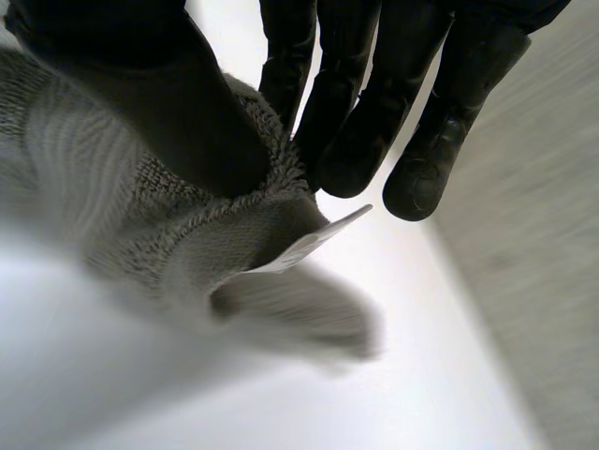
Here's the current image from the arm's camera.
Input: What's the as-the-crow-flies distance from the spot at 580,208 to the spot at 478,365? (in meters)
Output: Close to 0.255 m.
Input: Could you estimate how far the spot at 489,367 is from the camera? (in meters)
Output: I'd say 0.539 m.
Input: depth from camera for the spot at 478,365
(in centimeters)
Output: Estimated at 51.9 cm.
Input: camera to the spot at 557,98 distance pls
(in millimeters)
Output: 517 mm from the camera.
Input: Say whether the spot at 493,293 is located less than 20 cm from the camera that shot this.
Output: Nope
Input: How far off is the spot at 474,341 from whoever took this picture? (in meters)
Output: About 0.552 m from the camera.
